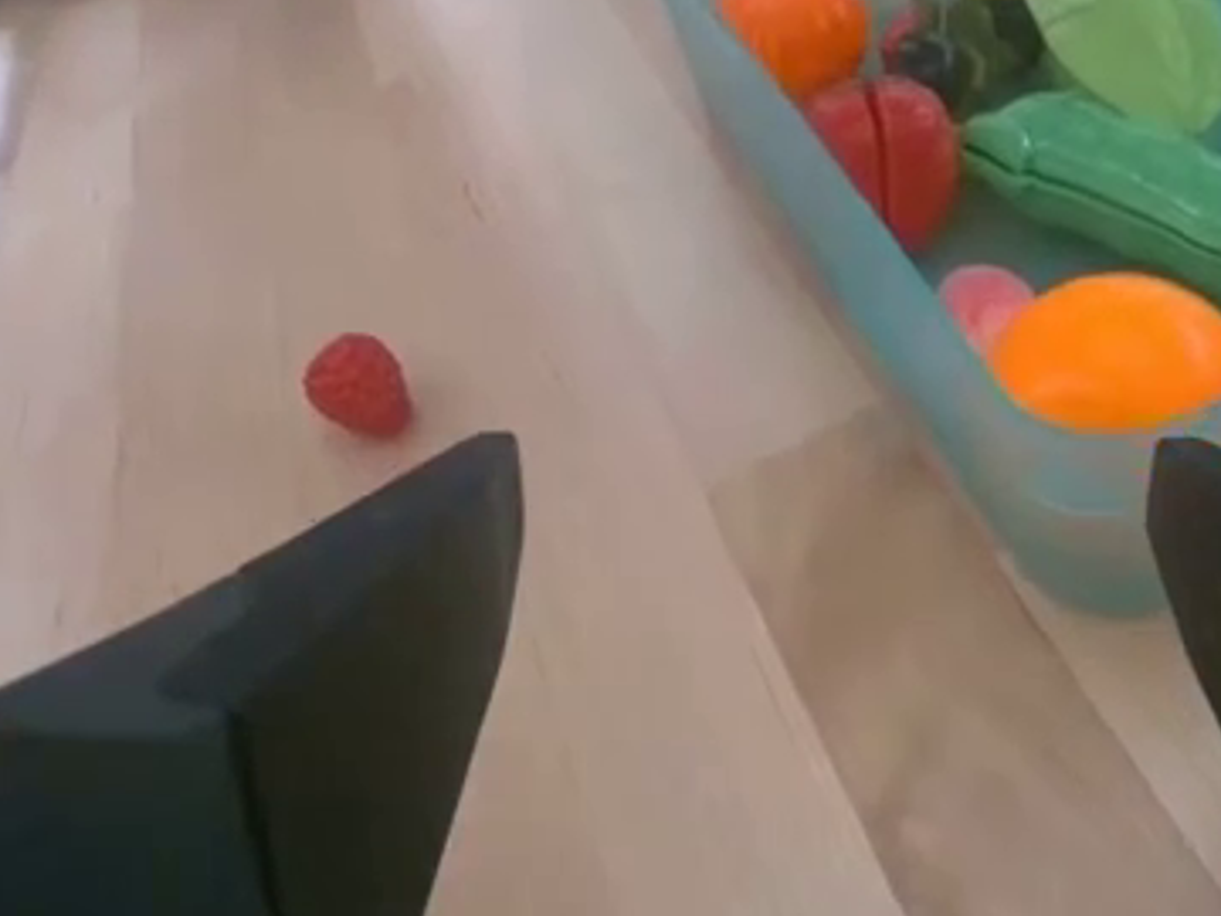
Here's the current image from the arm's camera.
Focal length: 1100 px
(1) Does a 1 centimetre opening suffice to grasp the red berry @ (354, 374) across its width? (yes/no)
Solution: no
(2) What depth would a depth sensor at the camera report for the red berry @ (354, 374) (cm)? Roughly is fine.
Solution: 28 centimetres
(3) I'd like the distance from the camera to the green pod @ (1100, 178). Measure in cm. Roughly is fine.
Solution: 27 centimetres
